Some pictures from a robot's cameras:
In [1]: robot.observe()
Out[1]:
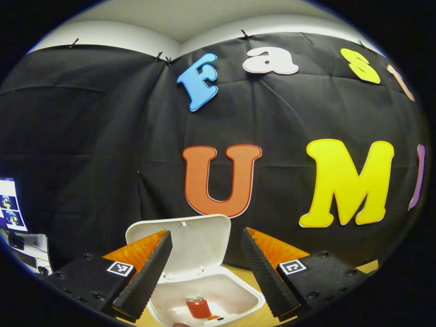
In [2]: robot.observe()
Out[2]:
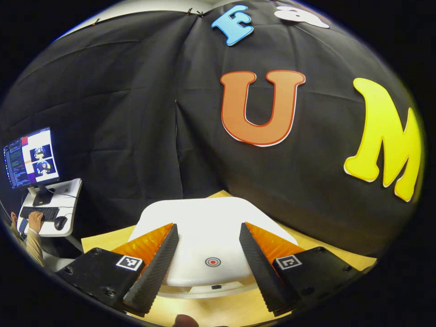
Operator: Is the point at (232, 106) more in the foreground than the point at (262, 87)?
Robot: No.
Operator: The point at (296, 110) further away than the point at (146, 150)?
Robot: No.
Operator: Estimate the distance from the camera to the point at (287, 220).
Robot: Approximately 486 mm.
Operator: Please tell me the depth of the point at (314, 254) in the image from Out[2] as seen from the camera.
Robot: Approximately 61 mm.
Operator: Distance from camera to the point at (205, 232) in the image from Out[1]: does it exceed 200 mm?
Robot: Yes.
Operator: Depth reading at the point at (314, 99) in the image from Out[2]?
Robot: Approximately 306 mm.
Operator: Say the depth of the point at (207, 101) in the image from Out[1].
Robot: Approximately 614 mm.
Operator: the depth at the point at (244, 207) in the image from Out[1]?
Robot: Approximately 506 mm.
